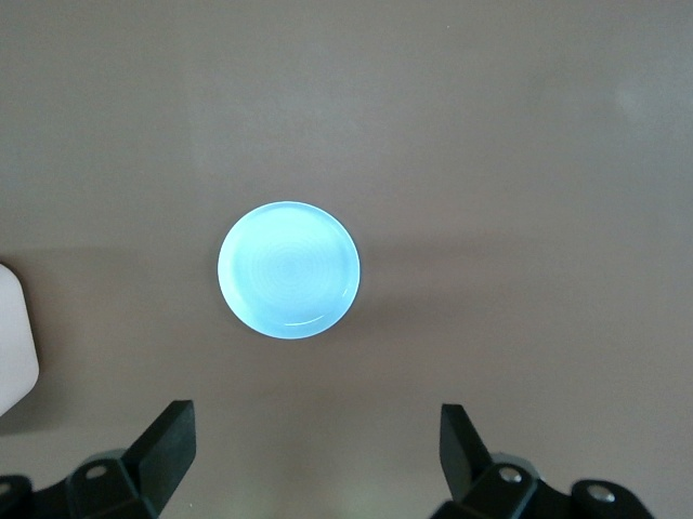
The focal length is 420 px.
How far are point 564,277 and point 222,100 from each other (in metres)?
0.516

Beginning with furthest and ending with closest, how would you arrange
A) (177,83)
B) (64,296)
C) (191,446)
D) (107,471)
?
(64,296)
(177,83)
(191,446)
(107,471)

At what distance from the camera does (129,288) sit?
0.561 meters

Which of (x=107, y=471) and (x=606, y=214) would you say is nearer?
(x=107, y=471)

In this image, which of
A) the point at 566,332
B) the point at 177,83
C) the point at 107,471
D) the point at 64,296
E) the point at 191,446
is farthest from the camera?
the point at 566,332

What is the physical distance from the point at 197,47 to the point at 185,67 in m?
0.029

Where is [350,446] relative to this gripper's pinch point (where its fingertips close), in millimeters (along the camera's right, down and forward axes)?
(12, 215, 457)

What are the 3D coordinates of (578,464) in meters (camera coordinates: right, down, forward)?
(0.357, 0.316, 0.645)

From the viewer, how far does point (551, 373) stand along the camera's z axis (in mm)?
613

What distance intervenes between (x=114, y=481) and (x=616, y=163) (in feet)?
2.112

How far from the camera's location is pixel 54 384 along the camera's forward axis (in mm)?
583

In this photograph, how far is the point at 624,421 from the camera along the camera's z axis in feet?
2.078

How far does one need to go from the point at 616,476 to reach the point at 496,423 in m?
0.223

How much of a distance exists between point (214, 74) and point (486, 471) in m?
0.535

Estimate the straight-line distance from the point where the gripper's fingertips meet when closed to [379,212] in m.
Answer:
0.415

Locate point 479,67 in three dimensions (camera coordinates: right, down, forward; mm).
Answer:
(164, -245, 526)

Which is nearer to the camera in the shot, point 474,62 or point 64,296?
point 474,62

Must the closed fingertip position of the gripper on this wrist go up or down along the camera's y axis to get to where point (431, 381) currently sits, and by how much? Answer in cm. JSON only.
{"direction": "down", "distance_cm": 11.4}

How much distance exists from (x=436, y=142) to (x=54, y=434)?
67.5 centimetres

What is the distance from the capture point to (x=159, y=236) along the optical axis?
549 mm

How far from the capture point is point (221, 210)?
547mm

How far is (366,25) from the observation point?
20.06 inches

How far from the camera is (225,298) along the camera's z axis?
0.569 m

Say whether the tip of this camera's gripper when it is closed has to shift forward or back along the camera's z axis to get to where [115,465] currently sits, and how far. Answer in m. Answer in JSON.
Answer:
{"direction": "back", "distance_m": 0.056}

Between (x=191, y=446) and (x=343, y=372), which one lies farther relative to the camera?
(x=343, y=372)

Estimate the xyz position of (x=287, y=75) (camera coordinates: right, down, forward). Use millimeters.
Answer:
(-76, -231, 517)

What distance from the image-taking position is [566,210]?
0.567 meters
